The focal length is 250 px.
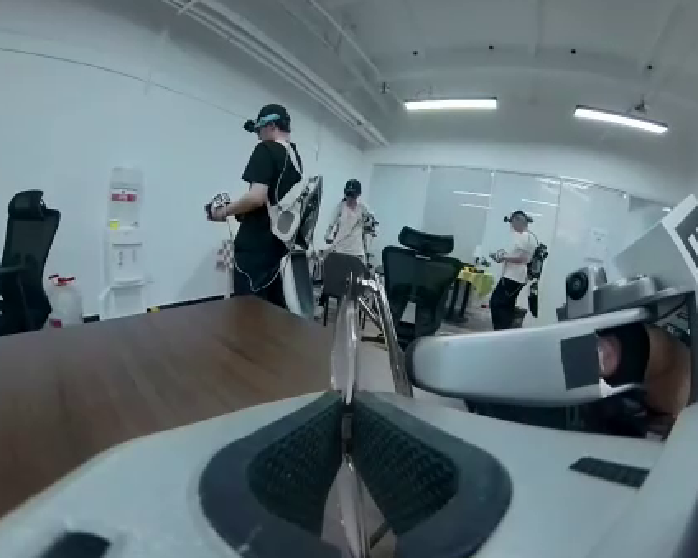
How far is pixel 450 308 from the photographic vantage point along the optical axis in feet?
11.152

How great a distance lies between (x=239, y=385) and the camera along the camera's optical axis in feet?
1.283

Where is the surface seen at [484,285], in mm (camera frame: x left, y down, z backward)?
(-1656, 89, -2837)

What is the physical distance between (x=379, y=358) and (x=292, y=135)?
3.260 meters

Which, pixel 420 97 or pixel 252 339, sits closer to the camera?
pixel 252 339

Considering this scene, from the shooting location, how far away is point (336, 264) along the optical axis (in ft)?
6.882

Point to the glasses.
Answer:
(346, 331)

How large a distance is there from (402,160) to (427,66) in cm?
163.1

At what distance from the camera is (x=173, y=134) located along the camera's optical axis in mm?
1741

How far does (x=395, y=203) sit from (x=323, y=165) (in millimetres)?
1452

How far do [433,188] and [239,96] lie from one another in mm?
3174

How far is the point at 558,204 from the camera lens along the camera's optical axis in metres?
3.035

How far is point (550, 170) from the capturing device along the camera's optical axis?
3.028 m

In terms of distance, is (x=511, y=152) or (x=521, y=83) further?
(x=511, y=152)

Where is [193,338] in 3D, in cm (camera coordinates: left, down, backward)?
(34.6, 13.5, -49.7)

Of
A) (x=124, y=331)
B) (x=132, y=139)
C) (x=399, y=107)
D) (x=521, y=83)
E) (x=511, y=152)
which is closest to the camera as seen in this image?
(x=124, y=331)

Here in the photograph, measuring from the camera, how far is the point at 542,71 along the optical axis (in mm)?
2073

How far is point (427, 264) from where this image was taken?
1.509m
